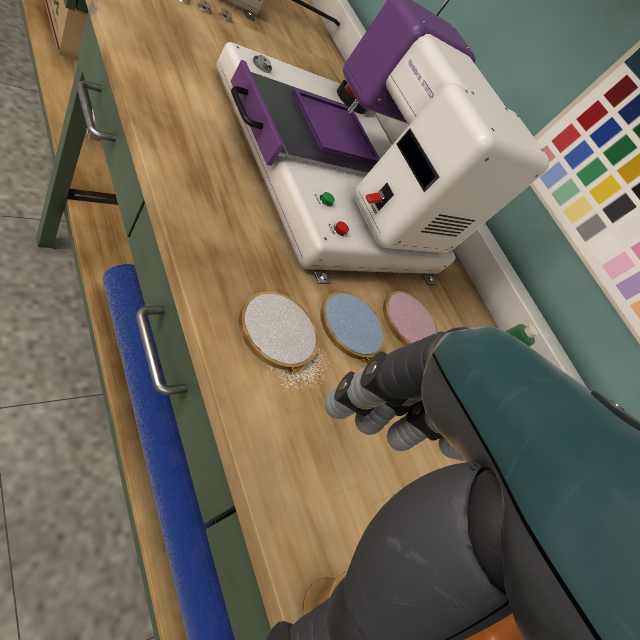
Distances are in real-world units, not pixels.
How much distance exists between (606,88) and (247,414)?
0.874 metres

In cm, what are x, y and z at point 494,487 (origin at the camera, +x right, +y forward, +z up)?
(3.3, 9.1, -3.2)

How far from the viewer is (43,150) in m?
1.619

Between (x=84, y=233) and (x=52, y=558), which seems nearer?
(x=52, y=558)

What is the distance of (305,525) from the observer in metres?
0.524

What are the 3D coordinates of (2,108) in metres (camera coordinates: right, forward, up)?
(-1.070, 1.615, 0.713)

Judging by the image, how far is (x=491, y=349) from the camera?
0.120m

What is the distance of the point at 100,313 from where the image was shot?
1182 mm

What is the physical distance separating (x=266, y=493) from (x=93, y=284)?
35.73 inches

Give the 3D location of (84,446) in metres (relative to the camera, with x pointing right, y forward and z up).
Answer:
(-0.595, 1.211, -0.320)

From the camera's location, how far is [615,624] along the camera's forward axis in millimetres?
61

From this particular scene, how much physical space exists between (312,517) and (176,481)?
21.18 inches

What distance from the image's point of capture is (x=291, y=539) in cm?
50.7

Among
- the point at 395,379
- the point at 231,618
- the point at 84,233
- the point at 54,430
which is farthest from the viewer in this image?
the point at 84,233

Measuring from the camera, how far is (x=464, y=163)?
25.87 inches

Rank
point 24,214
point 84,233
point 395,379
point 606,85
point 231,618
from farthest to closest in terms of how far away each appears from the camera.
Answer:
point 24,214, point 84,233, point 606,85, point 231,618, point 395,379

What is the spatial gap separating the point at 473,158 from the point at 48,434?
114.0cm

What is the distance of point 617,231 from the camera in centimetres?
87.7

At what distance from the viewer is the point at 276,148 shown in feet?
2.452

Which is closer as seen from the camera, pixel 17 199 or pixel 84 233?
pixel 84 233

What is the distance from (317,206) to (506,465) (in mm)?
697

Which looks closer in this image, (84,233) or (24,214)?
(84,233)

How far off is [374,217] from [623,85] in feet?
1.733
